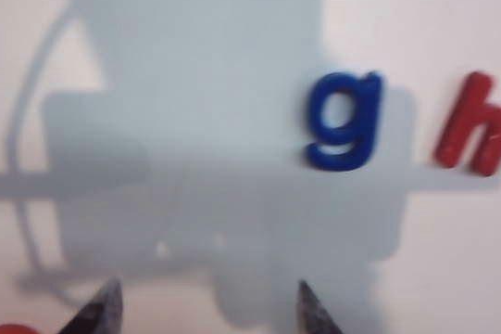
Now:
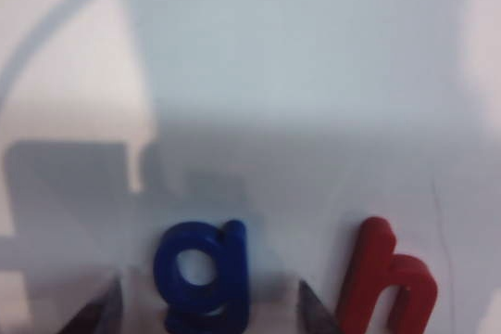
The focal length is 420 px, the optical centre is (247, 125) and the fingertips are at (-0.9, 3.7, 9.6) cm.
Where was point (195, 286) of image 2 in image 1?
[333, 128]
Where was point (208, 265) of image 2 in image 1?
[347, 109]
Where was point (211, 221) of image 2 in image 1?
[355, 71]
